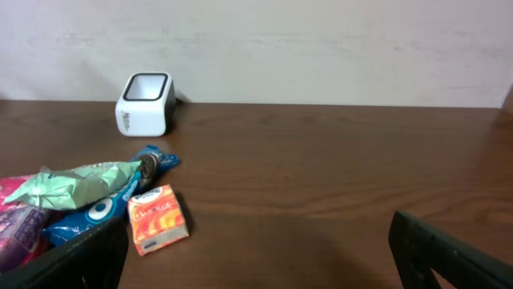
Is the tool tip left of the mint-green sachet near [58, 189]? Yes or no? No.
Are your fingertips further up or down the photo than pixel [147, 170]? Down.
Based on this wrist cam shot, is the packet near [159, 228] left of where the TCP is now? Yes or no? Yes.
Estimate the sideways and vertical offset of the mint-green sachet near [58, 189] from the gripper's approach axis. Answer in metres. Left 0.190 m, down 0.073 m.
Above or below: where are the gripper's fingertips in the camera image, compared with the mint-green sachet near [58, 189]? Below.
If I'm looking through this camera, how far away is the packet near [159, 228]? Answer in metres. 0.263 m.
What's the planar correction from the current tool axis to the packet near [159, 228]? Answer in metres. Left 0.097 m, down 0.116 m.
